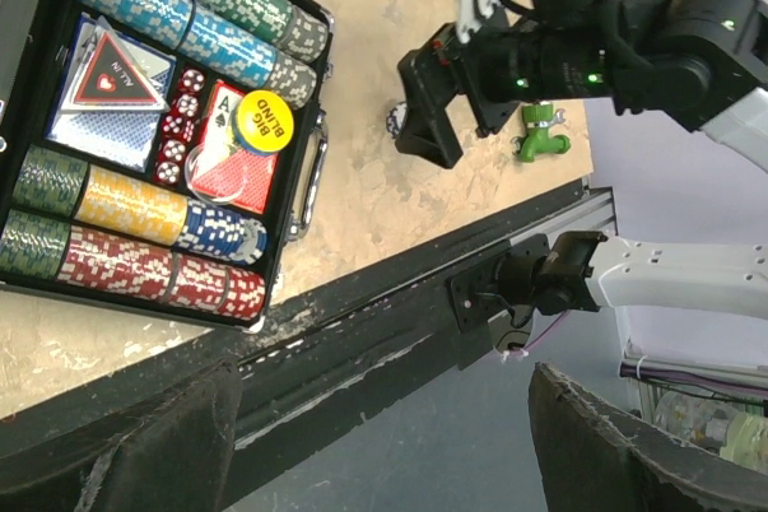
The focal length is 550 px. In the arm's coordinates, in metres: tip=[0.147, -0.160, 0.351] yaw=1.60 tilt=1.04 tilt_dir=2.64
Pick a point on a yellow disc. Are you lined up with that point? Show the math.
Yellow disc: pixel (261, 115)
Where the gripper would land if lowered straight down: (104, 309)
Offset right in the picture ~ 0.109 m
Offset up in the picture ~ 0.157 m
Picture right, in the arm's axes = (cos(yaw), sin(yaw)) = (cos(1.60), sin(1.60)) = (-0.029, 1.000)
Picture up, in the arm's axes = (-sin(yaw), cos(yaw)) = (-1.000, -0.029)
Move = offset right * picture right + offset up * picture up = 0.109 * (-0.029, 1.000) + 0.157 * (-1.000, -0.029) = (-0.160, 0.104) m
New position = tip + move = (0.147, -0.160) + (-0.160, 0.104) = (-0.013, -0.056) m
Length of the move = sqrt((-0.160)**2 + 0.104**2) = 0.191 m
Lined up (within 0.02 m)? 0.191 >= 0.02, so no
